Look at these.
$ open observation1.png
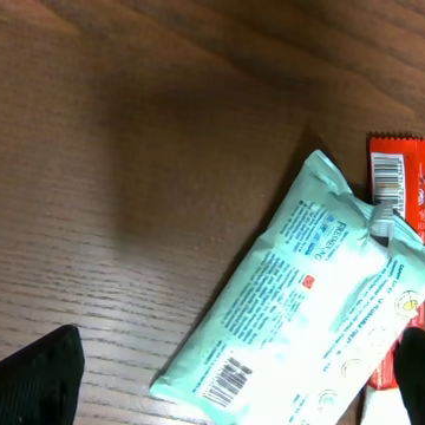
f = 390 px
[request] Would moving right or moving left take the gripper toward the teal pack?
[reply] right
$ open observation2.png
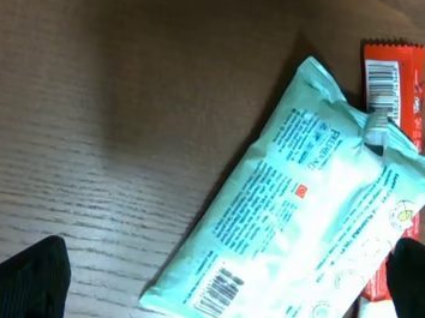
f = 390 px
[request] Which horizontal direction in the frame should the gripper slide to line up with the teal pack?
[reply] right
